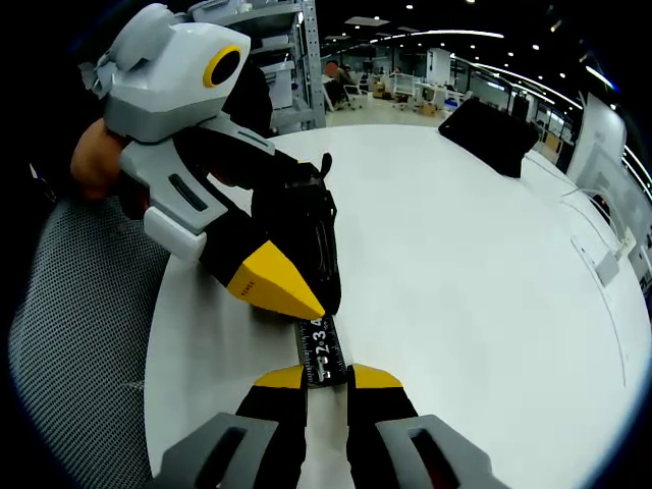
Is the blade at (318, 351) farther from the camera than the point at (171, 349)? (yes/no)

No.

